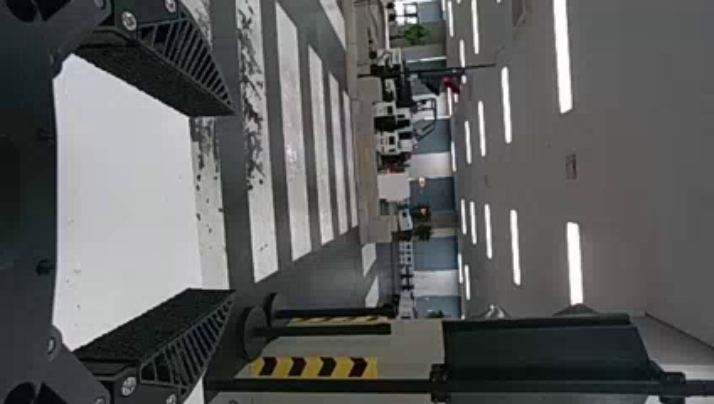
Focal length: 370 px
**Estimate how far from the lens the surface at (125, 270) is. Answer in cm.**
~44.1cm

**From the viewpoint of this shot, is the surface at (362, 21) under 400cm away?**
No

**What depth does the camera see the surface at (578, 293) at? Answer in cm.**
~374.2cm

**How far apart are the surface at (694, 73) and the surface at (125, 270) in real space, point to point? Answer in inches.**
~111.1in

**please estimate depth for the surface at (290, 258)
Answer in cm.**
~311.1cm

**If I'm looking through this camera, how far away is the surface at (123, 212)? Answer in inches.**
~17.4in

